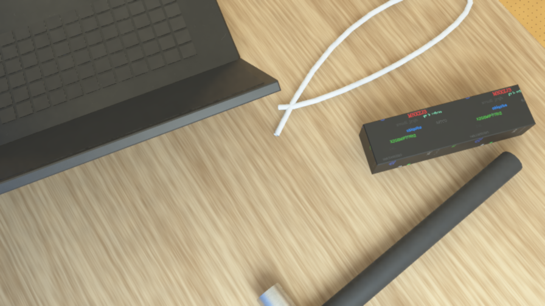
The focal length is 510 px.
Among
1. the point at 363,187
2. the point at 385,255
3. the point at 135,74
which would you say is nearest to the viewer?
the point at 385,255

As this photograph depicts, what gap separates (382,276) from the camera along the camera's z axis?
0.49 metres

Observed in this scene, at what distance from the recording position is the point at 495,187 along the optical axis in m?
0.51

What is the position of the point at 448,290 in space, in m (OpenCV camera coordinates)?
(0.173, 0.135, 0.504)

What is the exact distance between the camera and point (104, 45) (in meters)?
0.59

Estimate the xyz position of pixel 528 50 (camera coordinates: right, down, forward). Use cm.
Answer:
(29.0, -11.6, 58.1)

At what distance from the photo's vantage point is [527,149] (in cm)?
54.6

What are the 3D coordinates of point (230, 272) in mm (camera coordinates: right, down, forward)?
(-42, 120, 516)

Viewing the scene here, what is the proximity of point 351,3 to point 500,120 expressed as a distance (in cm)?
21.7

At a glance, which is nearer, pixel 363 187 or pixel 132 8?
pixel 363 187

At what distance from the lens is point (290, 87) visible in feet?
1.89

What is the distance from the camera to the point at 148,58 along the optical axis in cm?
57.8

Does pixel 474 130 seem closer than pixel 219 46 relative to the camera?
Yes

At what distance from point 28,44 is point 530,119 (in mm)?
551

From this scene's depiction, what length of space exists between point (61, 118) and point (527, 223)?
1.648 feet

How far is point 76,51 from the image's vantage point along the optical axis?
1.920 feet

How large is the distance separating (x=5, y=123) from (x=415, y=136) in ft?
1.44

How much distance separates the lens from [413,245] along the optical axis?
1.619 ft

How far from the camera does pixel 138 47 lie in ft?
1.91

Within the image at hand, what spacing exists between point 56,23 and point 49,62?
50mm

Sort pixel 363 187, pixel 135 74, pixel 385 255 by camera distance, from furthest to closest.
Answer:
1. pixel 135 74
2. pixel 363 187
3. pixel 385 255

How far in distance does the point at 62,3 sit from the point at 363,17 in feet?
1.16

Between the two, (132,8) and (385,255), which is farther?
(132,8)
